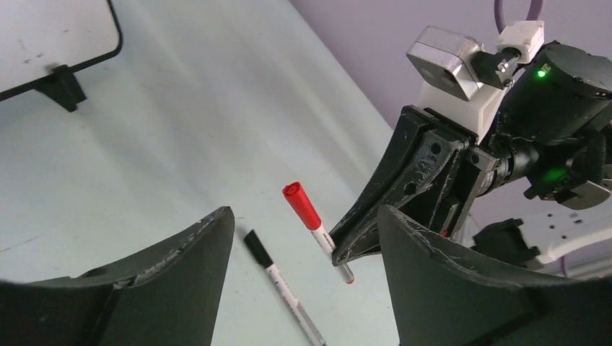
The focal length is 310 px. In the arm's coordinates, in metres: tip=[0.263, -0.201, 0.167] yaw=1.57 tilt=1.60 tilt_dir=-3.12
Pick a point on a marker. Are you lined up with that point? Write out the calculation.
Marker: at (294, 192)
Where the gripper would land if lowered vertically: (179, 309)
Offset right in the picture ≈ 0.006 m
Offset up in the picture ≈ 0.027 m
Picture right, in the arm's axes = (cos(yaw), sin(yaw)) = (cos(1.57), sin(1.57)) = (0.001, 1.000)
Picture up, in the arm's axes = (-sin(yaw), cos(yaw)) = (-1.000, 0.001)
Move = offset right * picture right + offset up * picture up = 0.006 * (0.001, 1.000) + 0.027 * (-1.000, 0.001) = (-0.027, 0.006) m
New position = tip + move = (0.263, -0.201) + (-0.027, 0.006) = (0.236, -0.195) m
Distance to move = sqrt((-0.027)^2 + 0.006^2) = 0.028 m
Lined up (within 0.02 m)? 0.028 >= 0.02, so no
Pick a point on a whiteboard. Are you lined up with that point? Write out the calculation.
Whiteboard: at (58, 32)
Where the gripper would land if lowered vertically: (179, 309)
Offset right in the picture ≈ -0.174 m
Offset up in the picture ≈ 0.178 m
Picture right, in the arm's axes = (cos(yaw), sin(yaw)) = (cos(1.57), sin(1.57)) = (0.001, 1.000)
Picture up, in the arm's axes = (-sin(yaw), cos(yaw)) = (-1.000, 0.001)
Move = offset right * picture right + offset up * picture up = -0.174 * (0.001, 1.000) + 0.178 * (-1.000, 0.001) = (-0.178, -0.174) m
New position = tip + move = (0.263, -0.201) + (-0.178, -0.174) = (0.085, -0.375) m
Distance to move = sqrt((-0.178)^2 + (-0.174)^2) = 0.249 m
Lined up (within 0.02 m)? 0.249 >= 0.02, so no
